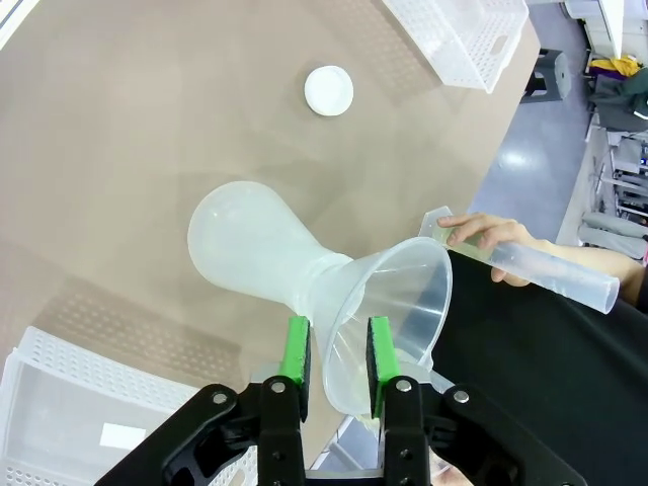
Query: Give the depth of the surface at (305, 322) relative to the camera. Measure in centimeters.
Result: About 14.2 centimeters.
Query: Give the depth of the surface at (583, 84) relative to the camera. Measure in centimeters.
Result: About 265.7 centimeters.
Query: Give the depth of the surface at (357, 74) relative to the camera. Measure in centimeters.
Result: About 37.9 centimeters.
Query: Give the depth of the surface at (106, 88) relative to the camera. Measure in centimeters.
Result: About 24.8 centimeters.
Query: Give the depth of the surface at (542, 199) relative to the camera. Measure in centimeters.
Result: About 246.0 centimeters.
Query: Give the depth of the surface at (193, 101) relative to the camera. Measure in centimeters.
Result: About 29.5 centimeters.
